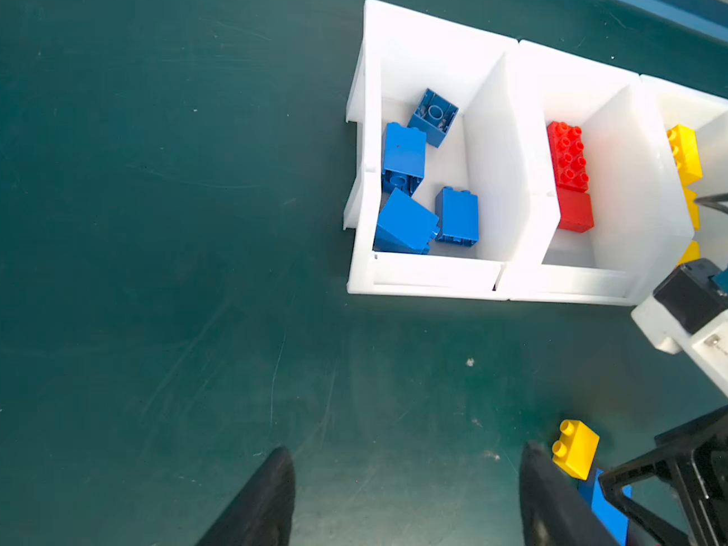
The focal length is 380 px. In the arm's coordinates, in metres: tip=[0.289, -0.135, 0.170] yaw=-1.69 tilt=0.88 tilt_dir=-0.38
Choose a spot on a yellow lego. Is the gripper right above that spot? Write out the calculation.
Yellow lego: at (574, 449)
Spot straight below the gripper: (326, 414)
Gap right in the image ~ 0.172 m
Gap up in the image ~ -0.024 m
Image right, in the arm's axes = (cos(yaw), sin(yaw)) = (cos(-1.69), sin(-1.69)) = (-0.119, -0.993)
Image up, in the arm's axes = (-sin(yaw), cos(yaw)) = (0.993, -0.119)
Move = gap right * image right + gap up * image up = 0.172 * (-0.119, -0.993) + (-0.024) * (0.993, -0.119) = (-0.044, -0.168) m
New position = tip + move = (0.289, -0.135) + (-0.044, -0.168) = (0.245, -0.303) m
Distance to move = sqrt((-0.044)**2 + (-0.168)**2) = 0.174 m
Lined up (within 0.02 m)? 0.174 >= 0.02, so no
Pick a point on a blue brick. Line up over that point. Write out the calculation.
Blue brick: at (455, 204)
Spot straight below the gripper: (326, 414)
Gap right in the image ~ 0.086 m
Gap up in the image ~ 0.138 m
Image right, in the arm's axes = (cos(yaw), sin(yaw)) = (cos(-1.69), sin(-1.69)) = (-0.119, -0.993)
Image up, in the arm's axes = (-sin(yaw), cos(yaw)) = (0.993, -0.119)
Move = gap right * image right + gap up * image up = 0.086 * (-0.119, -0.993) + 0.138 * (0.993, -0.119) = (0.127, -0.102) m
New position = tip + move = (0.289, -0.135) + (0.127, -0.102) = (0.416, -0.237) m
Distance to move = sqrt(0.127**2 + (-0.102)**2) = 0.163 m
Lined up already (within 0.02 m)? 0.163 >= 0.02, so no
